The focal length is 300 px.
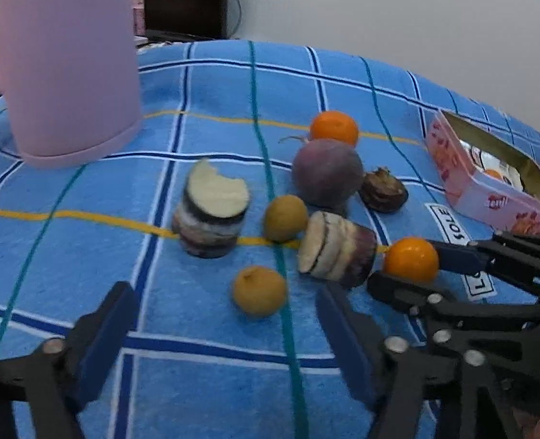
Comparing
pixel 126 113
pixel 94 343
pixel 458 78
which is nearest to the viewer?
pixel 94 343

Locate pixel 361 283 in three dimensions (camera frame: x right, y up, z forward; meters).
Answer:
(0.051, -0.035, 0.154)

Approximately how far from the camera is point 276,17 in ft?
4.392

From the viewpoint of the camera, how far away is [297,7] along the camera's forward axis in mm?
1246

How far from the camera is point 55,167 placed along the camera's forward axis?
19.8 cm

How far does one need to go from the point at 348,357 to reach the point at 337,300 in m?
0.024

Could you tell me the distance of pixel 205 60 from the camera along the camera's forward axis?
11.84 inches

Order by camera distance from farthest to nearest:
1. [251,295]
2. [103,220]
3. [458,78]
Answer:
[458,78] > [103,220] > [251,295]

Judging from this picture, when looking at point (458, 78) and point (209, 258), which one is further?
point (458, 78)

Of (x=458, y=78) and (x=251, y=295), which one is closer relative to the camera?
(x=251, y=295)

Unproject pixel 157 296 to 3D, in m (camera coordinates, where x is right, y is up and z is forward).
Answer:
(-0.056, -0.040, 0.139)

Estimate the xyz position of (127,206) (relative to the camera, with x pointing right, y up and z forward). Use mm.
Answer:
(-95, 9, 180)

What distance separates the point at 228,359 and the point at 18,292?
124mm

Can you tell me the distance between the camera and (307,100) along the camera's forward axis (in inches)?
12.30

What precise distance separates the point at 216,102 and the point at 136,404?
28.6 cm

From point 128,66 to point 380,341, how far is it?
0.261m

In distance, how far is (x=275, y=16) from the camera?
1.338 metres

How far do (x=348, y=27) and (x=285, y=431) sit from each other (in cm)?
153.7

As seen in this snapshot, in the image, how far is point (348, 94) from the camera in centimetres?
32.8

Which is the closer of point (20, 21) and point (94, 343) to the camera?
point (94, 343)

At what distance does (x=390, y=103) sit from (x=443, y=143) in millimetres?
93

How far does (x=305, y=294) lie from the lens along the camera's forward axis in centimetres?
16.1

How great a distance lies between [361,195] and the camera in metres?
0.226
